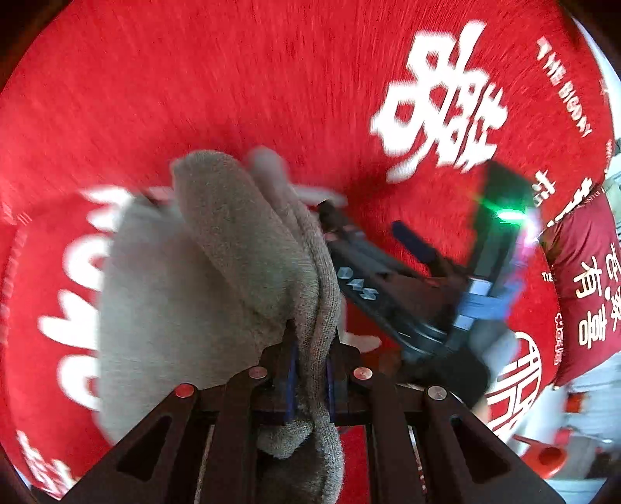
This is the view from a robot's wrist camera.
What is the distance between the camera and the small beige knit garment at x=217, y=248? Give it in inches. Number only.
4.7

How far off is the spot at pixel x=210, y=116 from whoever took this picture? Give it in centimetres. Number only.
14.0

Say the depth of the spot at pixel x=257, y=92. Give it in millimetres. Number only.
136

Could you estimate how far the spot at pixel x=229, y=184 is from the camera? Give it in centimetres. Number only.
11.8

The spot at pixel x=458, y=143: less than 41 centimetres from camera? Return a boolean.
True

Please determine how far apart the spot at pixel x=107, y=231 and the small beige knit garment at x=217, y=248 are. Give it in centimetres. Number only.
21.0

